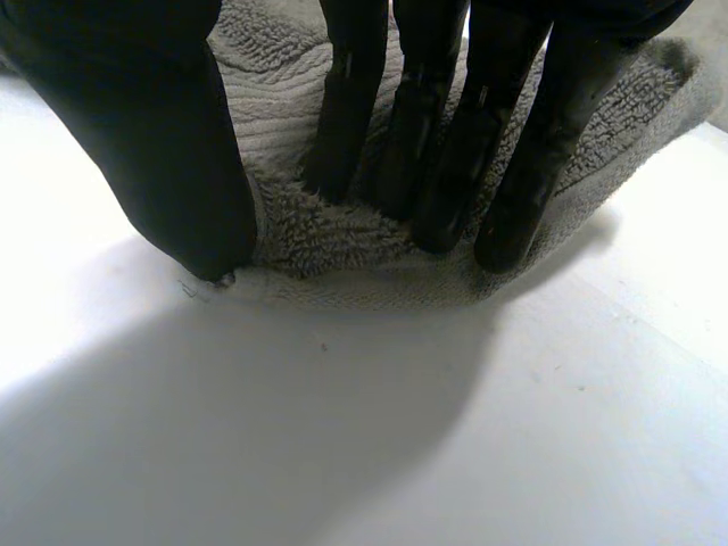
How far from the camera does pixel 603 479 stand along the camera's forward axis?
0.210 m

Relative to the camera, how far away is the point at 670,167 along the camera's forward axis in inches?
16.81

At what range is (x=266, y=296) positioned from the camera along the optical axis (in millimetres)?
235

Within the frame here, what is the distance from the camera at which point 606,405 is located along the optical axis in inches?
9.33

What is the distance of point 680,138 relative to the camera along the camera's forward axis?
47.5 cm

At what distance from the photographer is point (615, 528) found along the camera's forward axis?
197mm

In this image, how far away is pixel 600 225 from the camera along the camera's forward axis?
1.118 ft

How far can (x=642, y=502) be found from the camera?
207 millimetres
